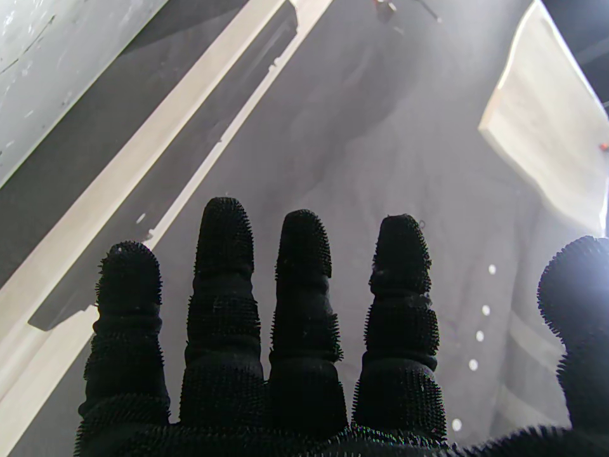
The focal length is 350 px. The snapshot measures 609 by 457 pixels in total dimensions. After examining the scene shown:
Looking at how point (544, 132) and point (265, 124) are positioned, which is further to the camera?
point (544, 132)

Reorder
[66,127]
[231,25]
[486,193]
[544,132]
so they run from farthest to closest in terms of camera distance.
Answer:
[544,132]
[486,193]
[231,25]
[66,127]

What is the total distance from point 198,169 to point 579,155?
3.446 ft

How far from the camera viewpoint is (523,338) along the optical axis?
741mm

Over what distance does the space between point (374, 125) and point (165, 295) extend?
44.8 centimetres

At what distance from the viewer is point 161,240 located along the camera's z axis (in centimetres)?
43.4

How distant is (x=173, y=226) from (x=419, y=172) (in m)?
0.457

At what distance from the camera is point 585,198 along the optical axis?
3.159 feet

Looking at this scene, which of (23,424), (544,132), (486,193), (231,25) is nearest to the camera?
(23,424)

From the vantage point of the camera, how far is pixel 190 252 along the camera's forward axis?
0.452 meters

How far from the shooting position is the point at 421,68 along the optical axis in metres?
0.707

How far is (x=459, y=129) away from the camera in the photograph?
73.9 centimetres

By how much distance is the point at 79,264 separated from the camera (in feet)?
1.249

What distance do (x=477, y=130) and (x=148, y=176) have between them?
0.683 m

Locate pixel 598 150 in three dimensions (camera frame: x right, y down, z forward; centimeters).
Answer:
(87.3, -23.3, 104.1)

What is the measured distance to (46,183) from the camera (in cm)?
37.4

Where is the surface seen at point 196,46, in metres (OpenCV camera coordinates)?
(-0.150, -0.254, 0.483)

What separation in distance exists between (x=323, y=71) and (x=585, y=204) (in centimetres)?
84.2

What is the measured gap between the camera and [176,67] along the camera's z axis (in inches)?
18.31

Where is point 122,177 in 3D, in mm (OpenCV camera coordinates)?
(-220, -62, 415)

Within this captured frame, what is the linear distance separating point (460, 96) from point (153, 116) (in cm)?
62.9

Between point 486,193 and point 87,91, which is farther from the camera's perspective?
point 486,193

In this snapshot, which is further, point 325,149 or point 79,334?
point 325,149
